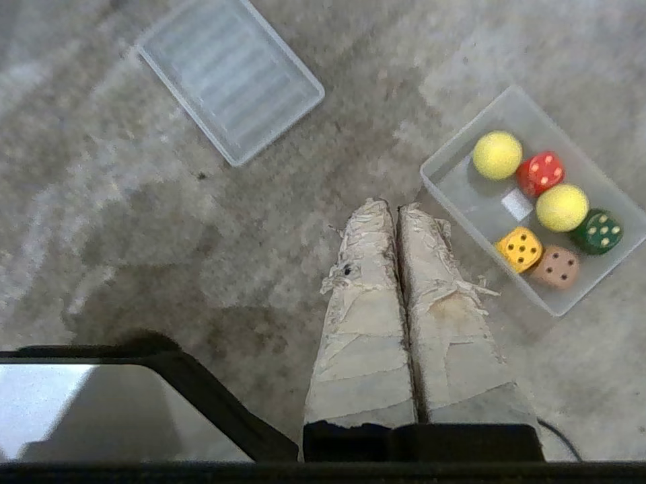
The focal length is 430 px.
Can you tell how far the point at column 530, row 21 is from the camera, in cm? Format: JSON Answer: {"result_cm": 62.6}
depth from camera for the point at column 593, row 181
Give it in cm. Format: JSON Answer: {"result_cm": 54.2}
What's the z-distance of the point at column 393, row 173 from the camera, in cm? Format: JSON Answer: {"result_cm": 63.0}
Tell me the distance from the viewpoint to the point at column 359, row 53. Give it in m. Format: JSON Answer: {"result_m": 0.654}
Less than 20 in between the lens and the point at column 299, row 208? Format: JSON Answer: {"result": false}
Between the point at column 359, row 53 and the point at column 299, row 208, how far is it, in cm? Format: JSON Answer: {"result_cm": 25.5}
